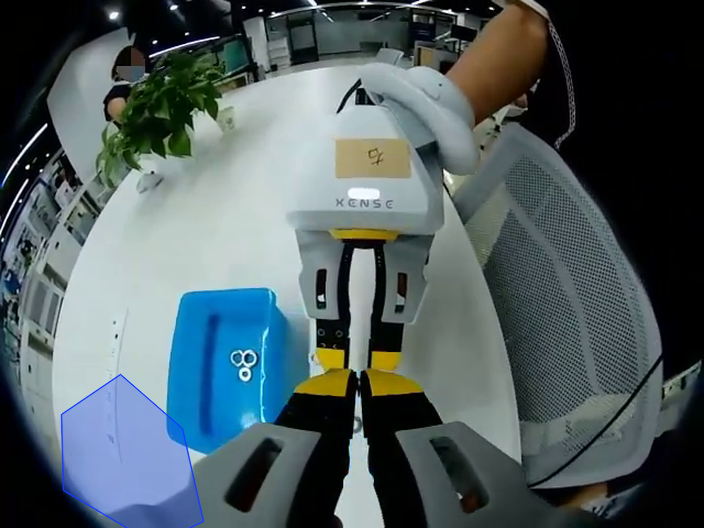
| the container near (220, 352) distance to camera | 22.2 cm |
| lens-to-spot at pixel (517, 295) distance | 25.7 cm |
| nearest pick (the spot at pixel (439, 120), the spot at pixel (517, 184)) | The spot at pixel (439, 120) |
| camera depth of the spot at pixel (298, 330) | 23.8 cm |
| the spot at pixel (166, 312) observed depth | 25.1 cm |
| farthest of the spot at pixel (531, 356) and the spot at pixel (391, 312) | The spot at pixel (531, 356) |
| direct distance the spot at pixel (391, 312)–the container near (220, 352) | 20.6 cm |
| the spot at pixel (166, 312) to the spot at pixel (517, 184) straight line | 52.5 cm |
